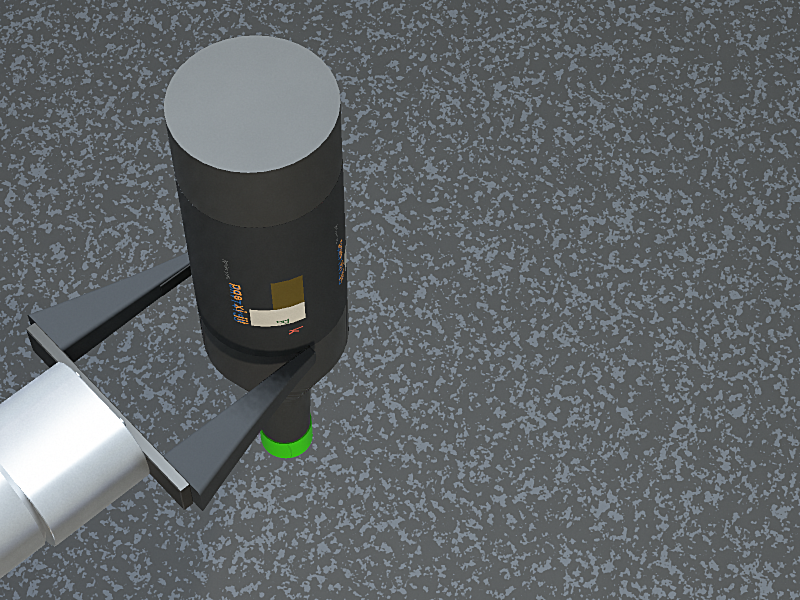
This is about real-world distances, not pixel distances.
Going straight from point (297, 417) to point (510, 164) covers 1.05 m.
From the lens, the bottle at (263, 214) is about 0.76 m away.
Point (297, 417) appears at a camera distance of 0.96 m.
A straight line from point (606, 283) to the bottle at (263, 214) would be 1.19 m long.
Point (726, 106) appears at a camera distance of 1.99 m.
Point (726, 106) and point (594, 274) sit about 0.26 m from each other.
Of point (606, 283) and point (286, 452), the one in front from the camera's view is point (286, 452).
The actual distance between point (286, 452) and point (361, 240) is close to 0.96 m.
